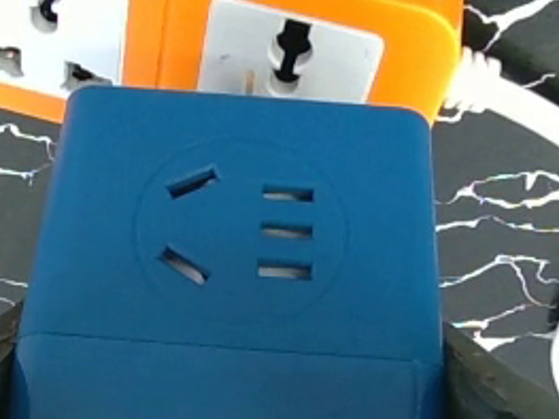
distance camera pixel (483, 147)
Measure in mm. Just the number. 204
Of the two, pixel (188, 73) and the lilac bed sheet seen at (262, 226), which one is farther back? No lilac bed sheet in this image
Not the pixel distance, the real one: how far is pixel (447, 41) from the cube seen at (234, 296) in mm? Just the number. 69
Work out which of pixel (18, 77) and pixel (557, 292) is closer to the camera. pixel (18, 77)
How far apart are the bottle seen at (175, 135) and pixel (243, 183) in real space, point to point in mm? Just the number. Not in view
